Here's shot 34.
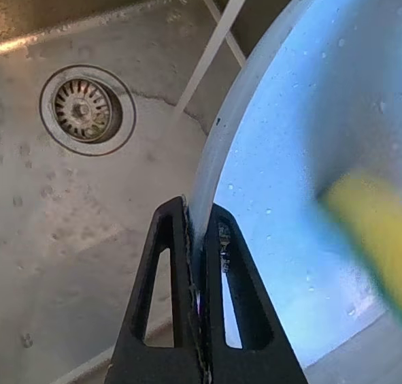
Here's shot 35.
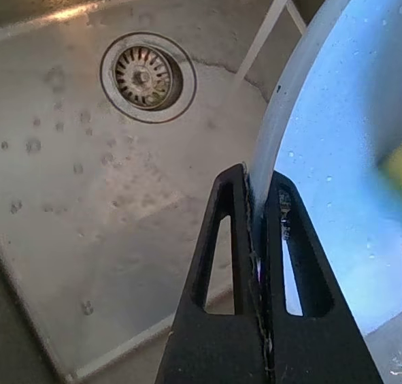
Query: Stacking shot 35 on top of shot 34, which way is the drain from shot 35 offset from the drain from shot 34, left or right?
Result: right
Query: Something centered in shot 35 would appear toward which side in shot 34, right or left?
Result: left
